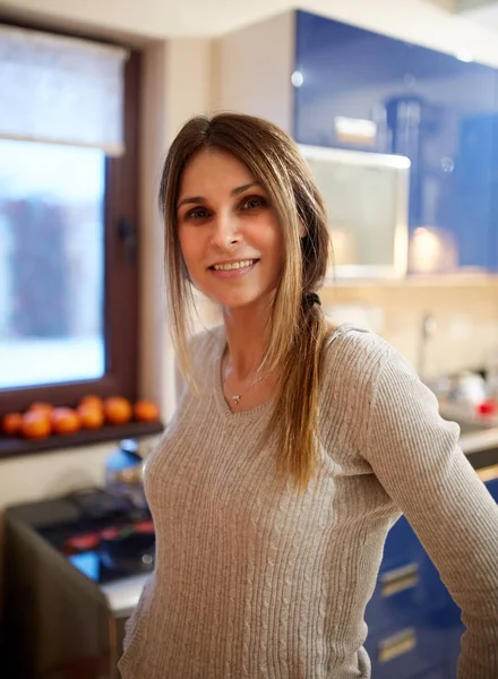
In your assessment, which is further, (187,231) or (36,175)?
(36,175)

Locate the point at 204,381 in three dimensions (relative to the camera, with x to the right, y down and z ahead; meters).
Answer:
(-0.08, 0.07, 1.20)

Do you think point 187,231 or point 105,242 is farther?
point 105,242

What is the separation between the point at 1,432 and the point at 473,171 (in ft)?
6.15

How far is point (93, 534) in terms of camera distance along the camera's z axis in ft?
5.68

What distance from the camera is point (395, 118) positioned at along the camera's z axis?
7.36 ft

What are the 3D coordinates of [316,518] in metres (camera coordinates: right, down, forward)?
(0.09, 0.24, 0.95)

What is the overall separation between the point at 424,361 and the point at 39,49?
1946 millimetres

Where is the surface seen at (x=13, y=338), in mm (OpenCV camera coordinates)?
(-701, -2, 2088)

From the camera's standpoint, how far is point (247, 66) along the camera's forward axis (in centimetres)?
210

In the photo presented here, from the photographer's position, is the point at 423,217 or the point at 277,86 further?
the point at 423,217

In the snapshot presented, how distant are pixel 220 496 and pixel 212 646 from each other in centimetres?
22

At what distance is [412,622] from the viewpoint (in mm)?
2080

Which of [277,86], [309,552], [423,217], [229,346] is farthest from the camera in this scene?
[423,217]

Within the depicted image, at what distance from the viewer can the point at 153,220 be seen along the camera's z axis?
2240mm

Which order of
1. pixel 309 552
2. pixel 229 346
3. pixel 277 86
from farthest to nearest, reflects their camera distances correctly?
pixel 277 86
pixel 229 346
pixel 309 552

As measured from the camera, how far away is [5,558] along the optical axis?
1.95 meters

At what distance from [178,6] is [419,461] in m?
1.74

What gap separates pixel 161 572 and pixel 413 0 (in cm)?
240

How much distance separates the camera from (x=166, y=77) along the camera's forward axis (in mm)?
2143

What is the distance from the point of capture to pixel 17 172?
202 cm

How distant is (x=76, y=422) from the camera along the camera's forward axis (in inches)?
81.6

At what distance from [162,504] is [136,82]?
5.15 ft
